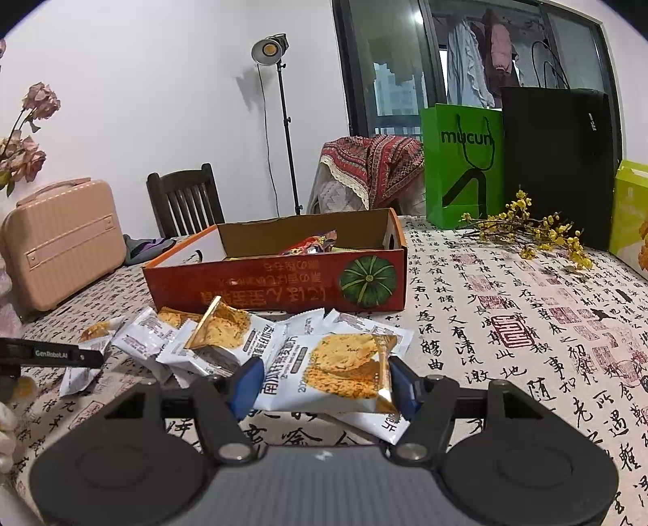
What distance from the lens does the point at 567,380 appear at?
0.18m

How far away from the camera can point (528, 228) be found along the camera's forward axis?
446 mm

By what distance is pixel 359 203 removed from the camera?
3.739 feet

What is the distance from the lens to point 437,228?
23.90 inches

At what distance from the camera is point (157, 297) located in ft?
1.17

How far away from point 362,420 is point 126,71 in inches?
48.93

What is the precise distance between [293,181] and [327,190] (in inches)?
26.02

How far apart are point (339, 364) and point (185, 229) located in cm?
113.6

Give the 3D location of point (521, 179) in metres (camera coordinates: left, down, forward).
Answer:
(-0.406, -0.234, 0.493)

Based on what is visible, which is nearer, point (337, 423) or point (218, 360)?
point (337, 423)

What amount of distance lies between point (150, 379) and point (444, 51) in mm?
3069

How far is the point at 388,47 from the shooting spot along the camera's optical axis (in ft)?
5.10

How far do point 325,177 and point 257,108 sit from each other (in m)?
0.94

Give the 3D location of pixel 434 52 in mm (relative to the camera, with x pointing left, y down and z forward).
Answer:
(-741, -1621, 1452)

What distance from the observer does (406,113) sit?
1.82 metres

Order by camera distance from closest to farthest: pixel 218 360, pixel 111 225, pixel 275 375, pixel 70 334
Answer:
pixel 275 375, pixel 218 360, pixel 70 334, pixel 111 225

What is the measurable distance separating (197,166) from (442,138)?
109.4cm

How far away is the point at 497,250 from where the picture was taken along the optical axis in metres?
0.45

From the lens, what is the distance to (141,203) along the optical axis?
0.88 m

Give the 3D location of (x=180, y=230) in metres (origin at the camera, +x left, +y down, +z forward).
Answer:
(0.556, -0.237, 1.050)

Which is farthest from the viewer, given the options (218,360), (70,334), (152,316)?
(70,334)

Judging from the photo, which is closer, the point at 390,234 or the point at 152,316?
the point at 152,316

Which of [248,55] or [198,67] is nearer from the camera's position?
[198,67]
